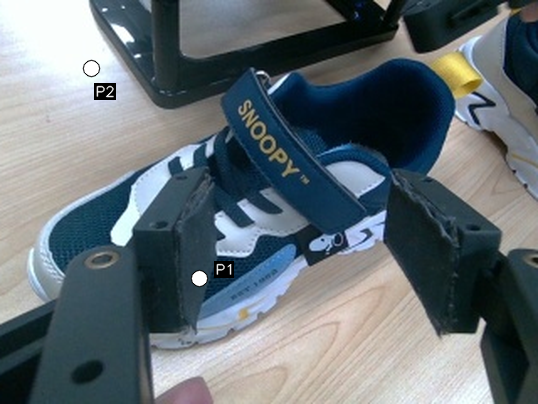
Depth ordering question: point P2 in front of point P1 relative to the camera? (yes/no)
no
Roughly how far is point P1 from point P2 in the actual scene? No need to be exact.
~24 cm
